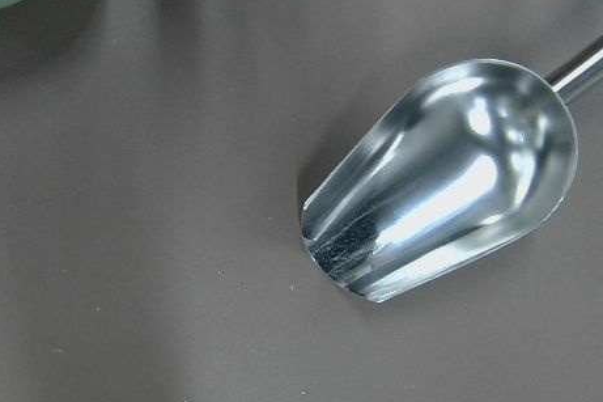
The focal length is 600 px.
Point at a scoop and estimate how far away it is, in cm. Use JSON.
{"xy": [468, 163], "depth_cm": 32.7}
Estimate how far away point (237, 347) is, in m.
0.357
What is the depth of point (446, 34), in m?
0.346
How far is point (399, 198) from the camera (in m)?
0.331
